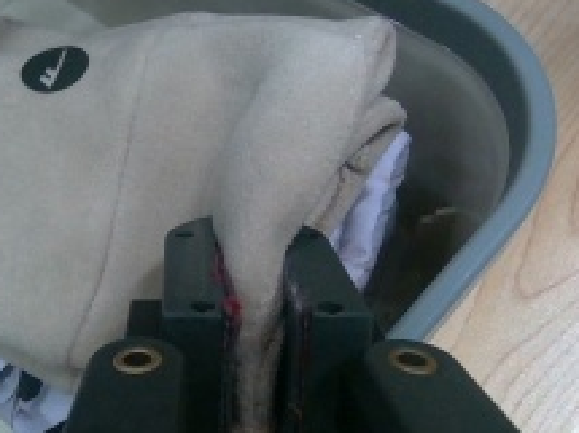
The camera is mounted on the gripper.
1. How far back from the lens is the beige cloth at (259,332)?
About 89 millimeters from the camera.
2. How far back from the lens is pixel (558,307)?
About 188 millimeters from the camera.
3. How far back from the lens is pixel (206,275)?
About 87 millimeters from the camera.
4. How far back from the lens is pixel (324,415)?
About 80 millimeters from the camera.
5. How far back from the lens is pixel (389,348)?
About 77 millimeters from the camera.
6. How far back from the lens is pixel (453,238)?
About 172 millimeters from the camera.
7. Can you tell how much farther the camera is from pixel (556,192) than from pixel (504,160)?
My estimate is 78 millimeters.
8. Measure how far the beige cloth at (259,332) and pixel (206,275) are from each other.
12 millimeters
